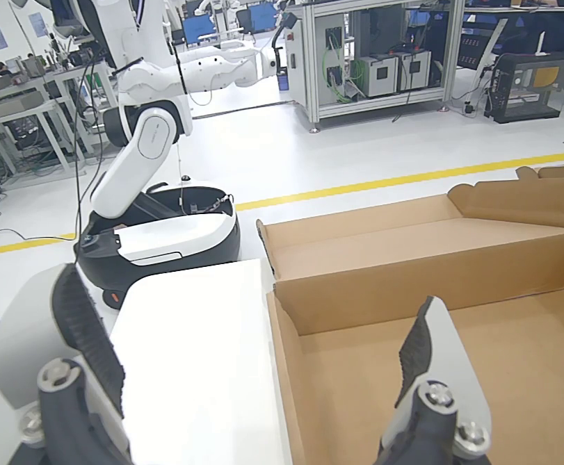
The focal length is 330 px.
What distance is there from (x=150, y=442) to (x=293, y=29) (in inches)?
128.53

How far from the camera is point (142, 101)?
1.08m

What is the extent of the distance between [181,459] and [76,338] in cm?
23.0

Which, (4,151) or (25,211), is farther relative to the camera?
(4,151)

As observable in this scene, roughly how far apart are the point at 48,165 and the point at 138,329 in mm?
3827

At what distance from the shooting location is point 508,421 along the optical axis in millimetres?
247

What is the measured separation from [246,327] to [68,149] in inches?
146.19

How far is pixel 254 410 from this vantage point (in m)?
0.28

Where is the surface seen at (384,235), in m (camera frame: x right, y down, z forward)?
(0.140, 0.006, 0.475)

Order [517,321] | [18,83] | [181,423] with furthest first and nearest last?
[18,83] > [517,321] > [181,423]

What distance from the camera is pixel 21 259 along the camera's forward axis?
1971 millimetres

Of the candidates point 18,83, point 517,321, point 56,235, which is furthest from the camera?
point 18,83

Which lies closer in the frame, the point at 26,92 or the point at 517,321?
the point at 517,321

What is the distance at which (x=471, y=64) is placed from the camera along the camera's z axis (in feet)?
9.96

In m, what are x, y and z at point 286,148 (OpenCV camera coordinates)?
(0.029, -0.677, 2.848)

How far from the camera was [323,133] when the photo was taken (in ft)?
9.83

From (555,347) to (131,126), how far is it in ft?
4.28

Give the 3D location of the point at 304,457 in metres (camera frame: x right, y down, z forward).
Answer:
(0.014, 0.130, 0.178)

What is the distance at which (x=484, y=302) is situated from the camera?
0.35 m

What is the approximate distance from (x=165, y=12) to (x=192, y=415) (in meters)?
1.27

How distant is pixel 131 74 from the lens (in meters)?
0.98

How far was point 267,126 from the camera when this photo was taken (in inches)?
131.99

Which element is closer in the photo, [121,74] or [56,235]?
[121,74]
